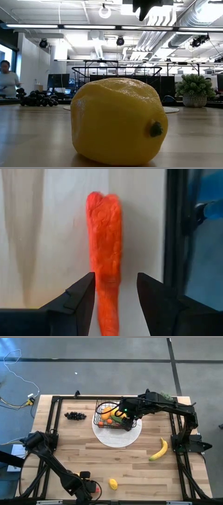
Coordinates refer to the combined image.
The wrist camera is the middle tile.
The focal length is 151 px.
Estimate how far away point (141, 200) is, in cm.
12.9
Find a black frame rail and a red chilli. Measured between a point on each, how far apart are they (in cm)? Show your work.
Black frame rail: at (174, 238), depth ≈ 13.5 cm
Red chilli: at (105, 257), depth ≈ 11.5 cm
Offset across the image ≈ 6.4 cm
Depth offset = 13.5 − 11.5 = 2.0 cm
Distance = √(offset across the image² + depth offset²) = √(6.4² + 2.0²) = 6.7 cm
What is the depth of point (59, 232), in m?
0.122
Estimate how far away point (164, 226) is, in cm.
13.4
